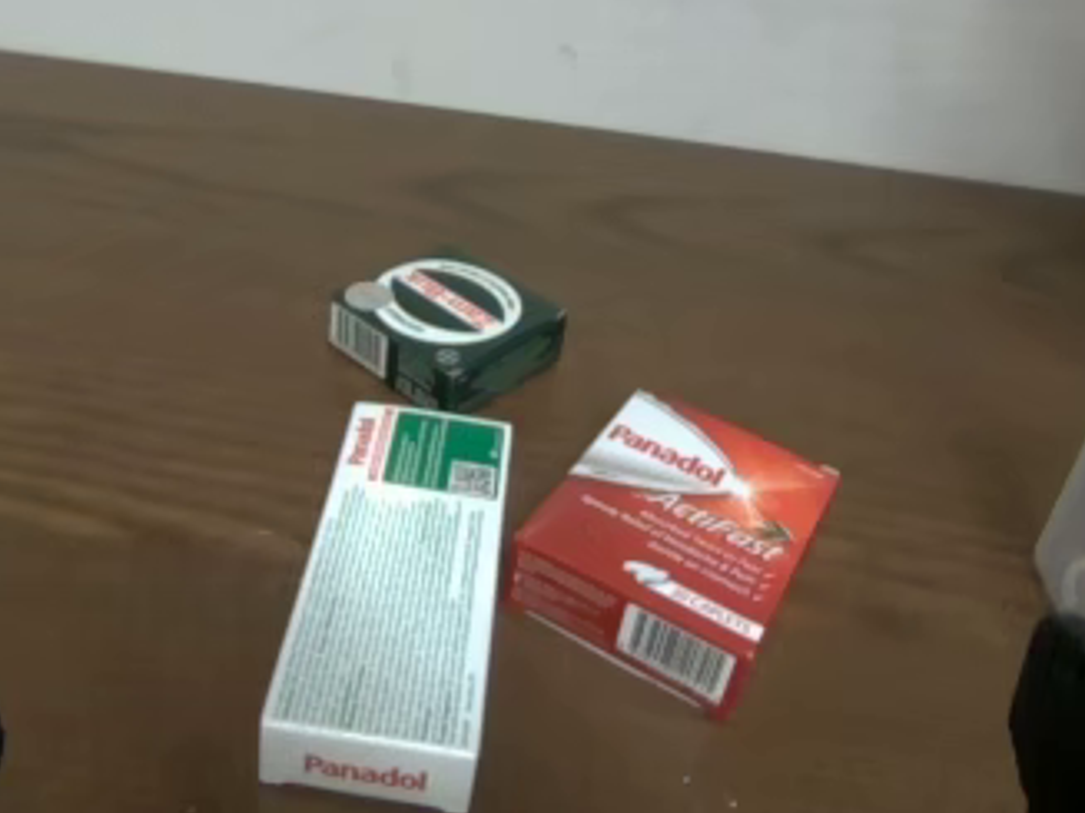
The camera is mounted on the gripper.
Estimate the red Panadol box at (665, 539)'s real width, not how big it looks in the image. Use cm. Maybe 6.7 cm.
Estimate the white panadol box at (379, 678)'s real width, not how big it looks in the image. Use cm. Maybe 4.9 cm.
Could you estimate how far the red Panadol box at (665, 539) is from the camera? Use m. Looks like 0.301 m.
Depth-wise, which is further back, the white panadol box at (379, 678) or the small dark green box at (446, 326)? I'd go with the small dark green box.
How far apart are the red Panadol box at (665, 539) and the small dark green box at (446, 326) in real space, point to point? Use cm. Roughly 11.8 cm in a straight line.
